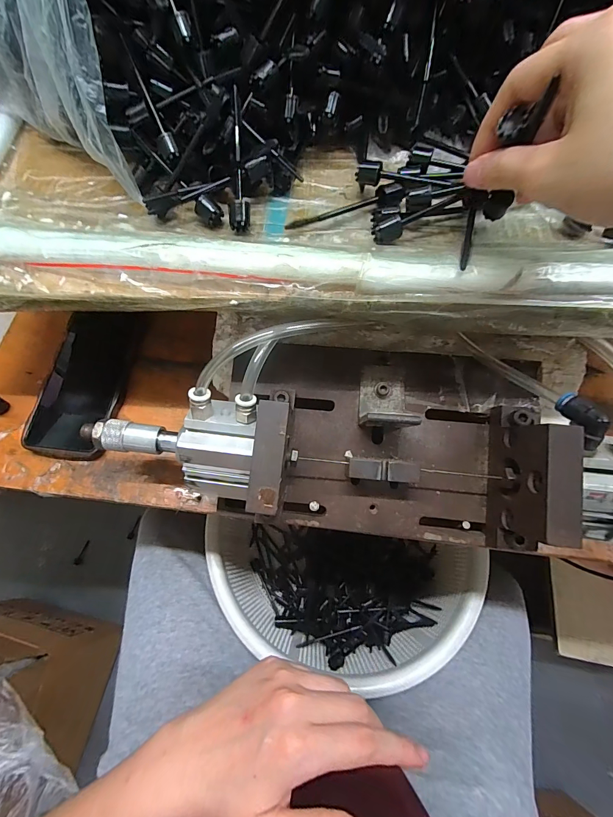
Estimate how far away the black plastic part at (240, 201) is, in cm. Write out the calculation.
Endpoints: (237, 85), (237, 234)
Actual span ~ 10.0 cm
Span in the image = 234 - 85 = 149 px
Focal length ~ 350 px
Depth = focal length * actual span / span in the image = 350 * 10.0 / 149 = 23.5 cm
